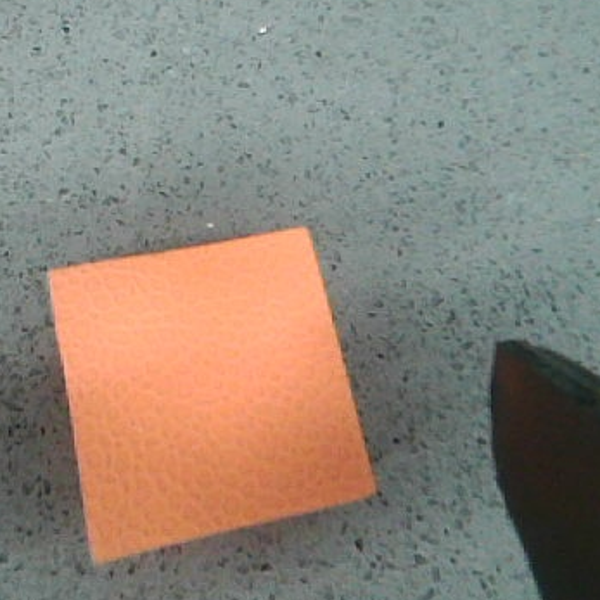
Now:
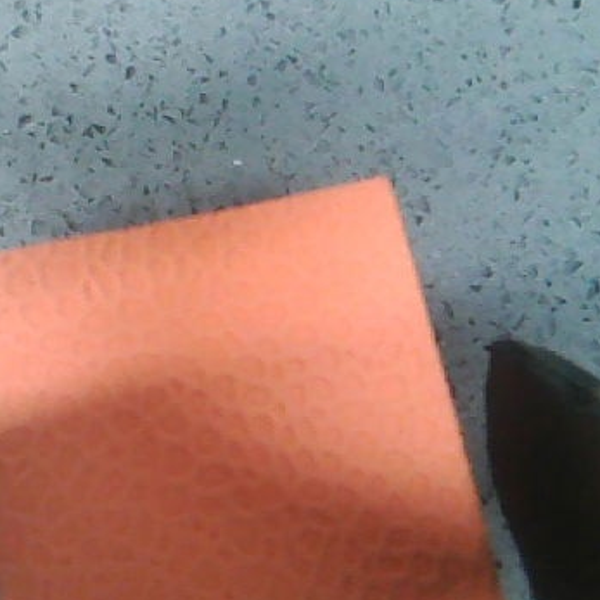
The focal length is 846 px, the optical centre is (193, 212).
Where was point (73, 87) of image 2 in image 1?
[96, 170]
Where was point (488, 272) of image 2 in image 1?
[380, 304]
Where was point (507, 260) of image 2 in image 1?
[393, 296]
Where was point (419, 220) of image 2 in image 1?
[334, 267]
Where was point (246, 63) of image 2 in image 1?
[216, 157]
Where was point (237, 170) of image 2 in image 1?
[210, 230]
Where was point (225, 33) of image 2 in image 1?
[202, 137]
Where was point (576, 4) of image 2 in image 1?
[440, 124]
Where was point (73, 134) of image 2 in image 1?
[96, 202]
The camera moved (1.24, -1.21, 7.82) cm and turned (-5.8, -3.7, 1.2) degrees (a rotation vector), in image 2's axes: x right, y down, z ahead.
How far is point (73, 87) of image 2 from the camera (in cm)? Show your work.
Match in image 1: (96, 170)
Lens distortion: small
With the camera's turn undone = (96, 170) rotated by (5.8, 3.7, -1.2) degrees = (149, 85)
Shift in x = 149 − 73 = 76 px
Pixels from centre = 149 − 193 = -44 px
Depth = (focal length × move right − pixels from centre × move ahead) / shift = (846 × 1.24 − (-44) × 7.82) / 76 = (1049.04 − (-344.08)) / 76 = 1393.12 / 76 = 18.3 cm
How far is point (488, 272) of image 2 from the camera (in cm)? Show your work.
Match in image 1: (380, 304)
Lens distortion: small
With the camera's turn undone = (380, 304) rotated by (5.8, 3.7, -1.2) degrees = (438, 214)
Shift in y = 214 − 272 = -58 px
Pixels from centre = 214 − 212 = 2 px
Depth = (focal length × move down − pixels from centre × move ahead) / shift = (846 × (-1.21) − 2 × 7.82) / (-58) = (-1023.66 − 15.64) / (-58) = -1039.3 / (-58) = 17.9 cm
